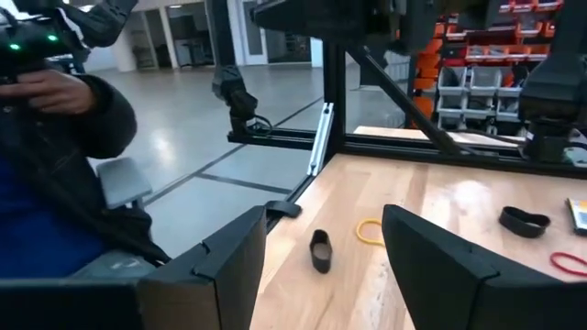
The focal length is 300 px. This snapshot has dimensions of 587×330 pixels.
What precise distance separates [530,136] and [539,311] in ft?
1.90

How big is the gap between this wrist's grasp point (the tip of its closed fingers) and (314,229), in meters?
0.31

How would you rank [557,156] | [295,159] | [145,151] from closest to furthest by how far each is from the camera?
[557,156] < [295,159] < [145,151]

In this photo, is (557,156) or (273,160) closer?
(557,156)

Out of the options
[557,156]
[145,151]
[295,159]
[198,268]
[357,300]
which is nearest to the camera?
[198,268]

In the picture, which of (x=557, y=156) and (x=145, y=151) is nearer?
(x=557, y=156)

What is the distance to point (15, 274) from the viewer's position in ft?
1.29

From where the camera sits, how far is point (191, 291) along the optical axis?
4.8 centimetres

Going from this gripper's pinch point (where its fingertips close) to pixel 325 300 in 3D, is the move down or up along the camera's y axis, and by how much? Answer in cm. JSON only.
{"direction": "down", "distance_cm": 11.7}

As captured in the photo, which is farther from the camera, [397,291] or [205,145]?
[205,145]

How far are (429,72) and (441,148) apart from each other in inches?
84.89

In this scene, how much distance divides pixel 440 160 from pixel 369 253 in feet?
0.94

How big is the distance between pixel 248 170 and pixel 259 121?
1.80m

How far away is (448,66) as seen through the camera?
78.36 inches

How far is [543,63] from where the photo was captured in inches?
17.61

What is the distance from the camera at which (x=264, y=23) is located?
22.0 cm

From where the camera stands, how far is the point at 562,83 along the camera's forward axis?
1.401 feet

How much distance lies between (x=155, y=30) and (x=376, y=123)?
501.0cm

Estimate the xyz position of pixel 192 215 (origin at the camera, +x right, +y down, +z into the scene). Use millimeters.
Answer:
(-675, 326, 1946)

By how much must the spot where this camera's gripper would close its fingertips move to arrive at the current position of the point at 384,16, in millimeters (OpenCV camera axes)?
(51, -122, 94)

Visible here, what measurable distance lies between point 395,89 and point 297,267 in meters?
0.36

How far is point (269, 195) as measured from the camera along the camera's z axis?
2119 millimetres

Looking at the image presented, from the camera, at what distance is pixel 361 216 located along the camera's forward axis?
0.42m

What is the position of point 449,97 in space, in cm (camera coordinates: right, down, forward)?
(103.8, -46.0, 197.7)

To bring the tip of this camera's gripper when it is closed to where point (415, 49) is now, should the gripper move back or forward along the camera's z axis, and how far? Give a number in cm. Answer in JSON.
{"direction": "forward", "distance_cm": 7.4}

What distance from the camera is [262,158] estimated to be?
8.995ft

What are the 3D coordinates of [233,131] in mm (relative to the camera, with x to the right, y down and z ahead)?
(-153, -86, 738)
